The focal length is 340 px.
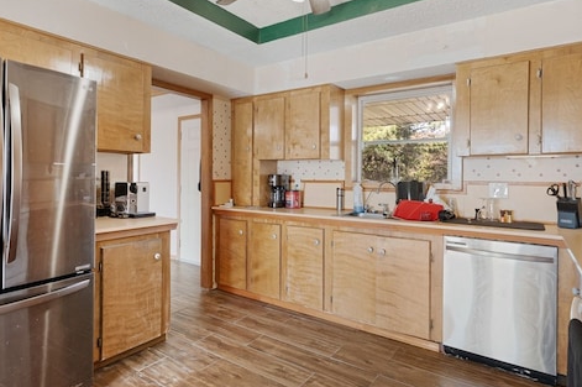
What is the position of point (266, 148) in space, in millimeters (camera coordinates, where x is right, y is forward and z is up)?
(-294, 3868, 514)

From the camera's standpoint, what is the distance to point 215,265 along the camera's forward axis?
396 cm

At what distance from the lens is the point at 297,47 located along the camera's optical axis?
10.8ft

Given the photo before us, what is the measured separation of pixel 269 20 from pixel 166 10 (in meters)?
0.94

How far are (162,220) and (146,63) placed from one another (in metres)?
1.31

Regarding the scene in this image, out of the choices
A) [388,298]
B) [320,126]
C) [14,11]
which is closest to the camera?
[14,11]

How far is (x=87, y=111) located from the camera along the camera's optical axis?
6.23 ft

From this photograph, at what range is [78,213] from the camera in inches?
73.3

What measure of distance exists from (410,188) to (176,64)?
2.42 m

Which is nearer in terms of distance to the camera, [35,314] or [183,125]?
[35,314]

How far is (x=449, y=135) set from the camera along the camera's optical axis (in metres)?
3.33

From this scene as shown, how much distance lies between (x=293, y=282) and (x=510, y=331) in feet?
5.58

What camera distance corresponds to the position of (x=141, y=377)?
2204mm

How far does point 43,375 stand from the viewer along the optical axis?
174cm

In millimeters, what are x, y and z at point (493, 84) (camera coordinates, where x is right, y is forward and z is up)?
(1544, 2779, 848)

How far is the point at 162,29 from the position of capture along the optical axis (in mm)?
2780

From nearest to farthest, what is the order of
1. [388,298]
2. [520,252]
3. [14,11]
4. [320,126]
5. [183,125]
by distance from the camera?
[14,11], [520,252], [388,298], [320,126], [183,125]

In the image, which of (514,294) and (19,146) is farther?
(514,294)

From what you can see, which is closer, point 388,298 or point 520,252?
point 520,252

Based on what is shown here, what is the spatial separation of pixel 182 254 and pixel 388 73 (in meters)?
3.76

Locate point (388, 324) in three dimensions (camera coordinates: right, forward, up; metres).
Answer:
(0.77, 2.94, -1.05)

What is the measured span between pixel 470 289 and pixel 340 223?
3.47ft

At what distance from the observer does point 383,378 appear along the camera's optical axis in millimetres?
2367
